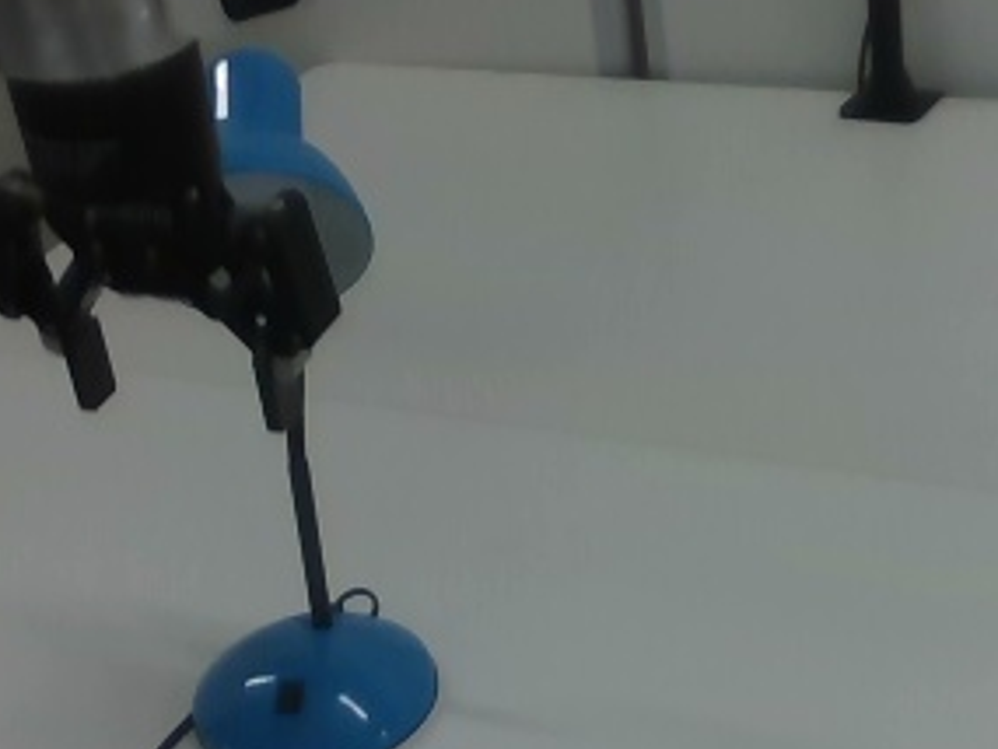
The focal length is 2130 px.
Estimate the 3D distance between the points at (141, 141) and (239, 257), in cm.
7.9
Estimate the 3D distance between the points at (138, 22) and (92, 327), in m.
0.174
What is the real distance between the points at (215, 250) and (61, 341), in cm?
10.3
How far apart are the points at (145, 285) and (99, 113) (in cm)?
9.1
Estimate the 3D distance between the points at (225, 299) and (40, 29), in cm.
13.3
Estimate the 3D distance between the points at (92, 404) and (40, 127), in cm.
15.0
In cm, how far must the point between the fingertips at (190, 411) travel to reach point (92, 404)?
4.4
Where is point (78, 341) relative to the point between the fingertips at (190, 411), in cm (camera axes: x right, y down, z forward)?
-4.6, -2.9, -1.0
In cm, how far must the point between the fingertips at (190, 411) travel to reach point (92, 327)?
5.6
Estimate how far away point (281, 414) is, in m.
0.895
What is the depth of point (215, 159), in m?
0.846
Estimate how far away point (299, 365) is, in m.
0.890
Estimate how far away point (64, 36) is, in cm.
77.9
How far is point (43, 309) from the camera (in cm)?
90.8
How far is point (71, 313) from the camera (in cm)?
89.7
